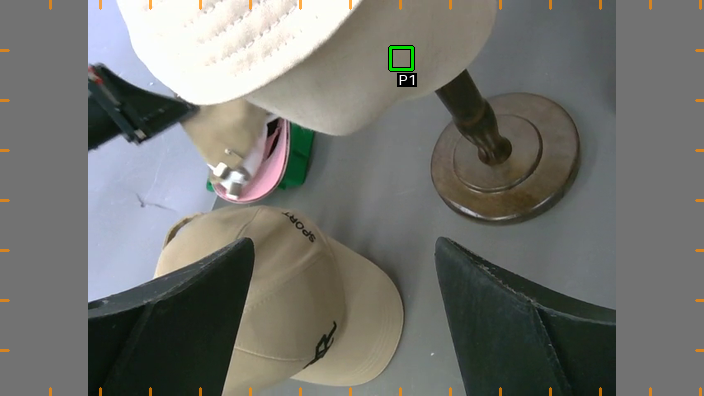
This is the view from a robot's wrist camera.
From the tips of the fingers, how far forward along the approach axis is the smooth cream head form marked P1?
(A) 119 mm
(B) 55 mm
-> B
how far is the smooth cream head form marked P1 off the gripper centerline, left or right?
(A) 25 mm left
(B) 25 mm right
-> B
